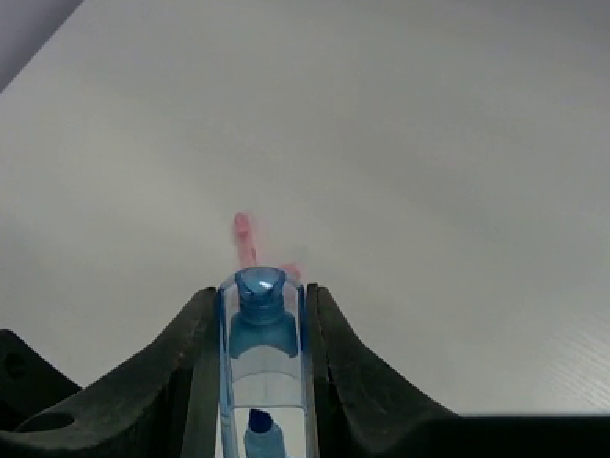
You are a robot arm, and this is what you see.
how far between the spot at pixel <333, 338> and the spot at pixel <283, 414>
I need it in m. Roughly 0.058 m.
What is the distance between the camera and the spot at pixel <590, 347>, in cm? That's 41.8 cm.
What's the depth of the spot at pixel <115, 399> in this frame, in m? Approximately 0.082 m.
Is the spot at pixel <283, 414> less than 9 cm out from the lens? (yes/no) no
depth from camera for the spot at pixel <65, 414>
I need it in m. Its depth is about 0.077 m.
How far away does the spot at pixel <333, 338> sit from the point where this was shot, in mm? It's 109 mm away.
